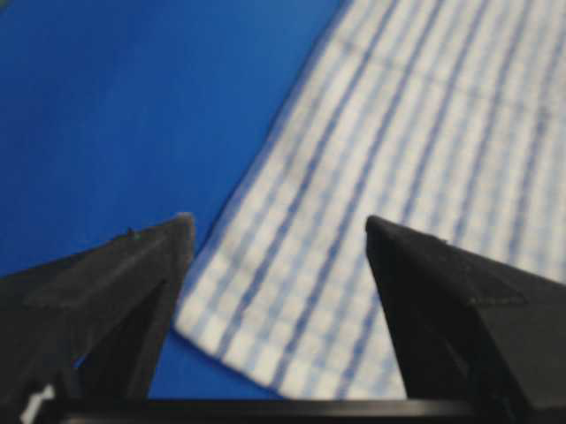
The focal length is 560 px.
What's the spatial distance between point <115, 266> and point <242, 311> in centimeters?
15.5
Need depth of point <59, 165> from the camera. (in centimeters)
29.2
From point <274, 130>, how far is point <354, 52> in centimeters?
7.6
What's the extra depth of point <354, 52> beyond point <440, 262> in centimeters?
22.1
